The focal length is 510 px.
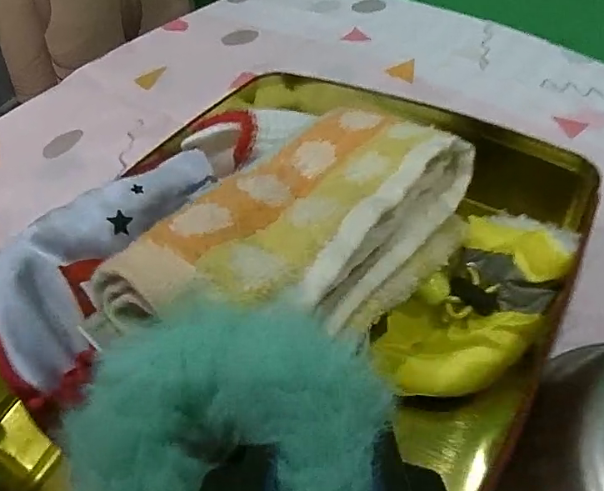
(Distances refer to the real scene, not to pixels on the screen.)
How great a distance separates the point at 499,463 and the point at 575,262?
0.074m

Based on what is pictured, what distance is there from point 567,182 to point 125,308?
0.175m

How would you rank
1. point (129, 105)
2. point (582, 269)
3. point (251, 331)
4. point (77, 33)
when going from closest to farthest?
1. point (251, 331)
2. point (582, 269)
3. point (129, 105)
4. point (77, 33)

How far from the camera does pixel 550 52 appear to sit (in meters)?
0.350

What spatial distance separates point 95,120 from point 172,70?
0.078 m

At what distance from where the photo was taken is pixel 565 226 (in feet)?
0.653

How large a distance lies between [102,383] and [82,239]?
0.058 m

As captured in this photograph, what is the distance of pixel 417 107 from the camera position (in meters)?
0.222

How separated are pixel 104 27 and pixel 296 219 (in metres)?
0.460

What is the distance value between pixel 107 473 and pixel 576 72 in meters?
0.383

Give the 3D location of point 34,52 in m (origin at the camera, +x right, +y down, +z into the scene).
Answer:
(-0.284, -0.209, 0.465)

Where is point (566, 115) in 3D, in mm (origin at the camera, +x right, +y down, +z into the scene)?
(168, -86, 290)

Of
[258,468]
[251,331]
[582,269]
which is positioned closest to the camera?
[258,468]

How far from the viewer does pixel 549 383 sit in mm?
151

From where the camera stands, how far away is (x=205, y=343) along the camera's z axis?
0.111 meters

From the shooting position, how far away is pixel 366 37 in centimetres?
38.4

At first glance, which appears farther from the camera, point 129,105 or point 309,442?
point 129,105

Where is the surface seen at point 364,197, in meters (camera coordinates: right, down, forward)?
(0.018, -0.014, 0.148)

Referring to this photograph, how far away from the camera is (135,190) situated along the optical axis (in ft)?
0.551

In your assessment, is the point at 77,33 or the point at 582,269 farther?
the point at 77,33

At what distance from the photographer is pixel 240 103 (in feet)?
0.825

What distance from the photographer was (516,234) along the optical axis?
6.69 inches

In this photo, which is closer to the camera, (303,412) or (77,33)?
(303,412)
